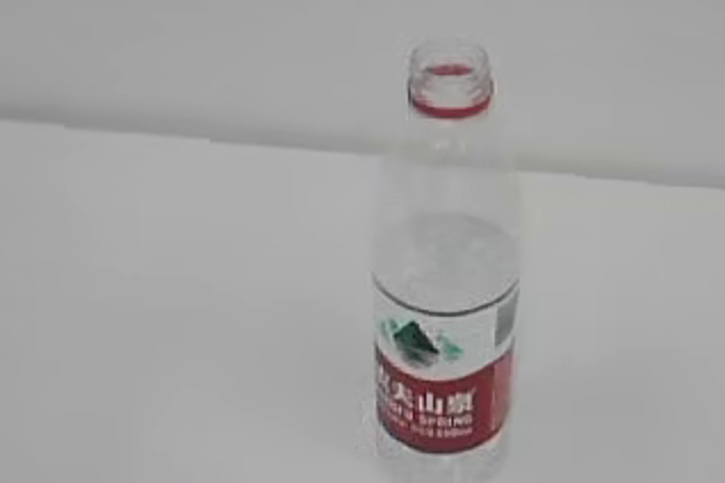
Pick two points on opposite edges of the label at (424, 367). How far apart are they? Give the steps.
True size ≈ 5.8 cm
Opposite edges: (376, 367), (510, 369)
Apparent size = √((510 - 376)² + (369 - 367)²) = 134 px
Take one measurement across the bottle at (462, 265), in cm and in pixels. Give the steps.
True size ≈ 5.8 cm
Opposite edges: (375, 265), (518, 265)
Apparent size = 518 - 375 = 143 px
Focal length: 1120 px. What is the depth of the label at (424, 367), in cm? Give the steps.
Distance from the camera = focal length · true size / apparent size = 1120 · 5.8 / 134 = 48.5 cm
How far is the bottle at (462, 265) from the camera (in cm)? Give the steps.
Distance from the camera = focal length · true size / apparent size = 1120 · 5.8 / 143 = 45.4 cm
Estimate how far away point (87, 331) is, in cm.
59.0
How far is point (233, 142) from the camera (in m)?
0.746
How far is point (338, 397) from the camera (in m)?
0.565
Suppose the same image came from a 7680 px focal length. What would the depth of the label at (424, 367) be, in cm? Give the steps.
Distance from the camera = focal length · true size / apparent size = 7680 · 5.8 / 134 = 332.4 cm
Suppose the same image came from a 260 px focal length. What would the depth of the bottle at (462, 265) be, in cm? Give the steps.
Distance from the camera = focal length · true size / apparent size = 260 · 5.8 / 143 = 10.5 cm
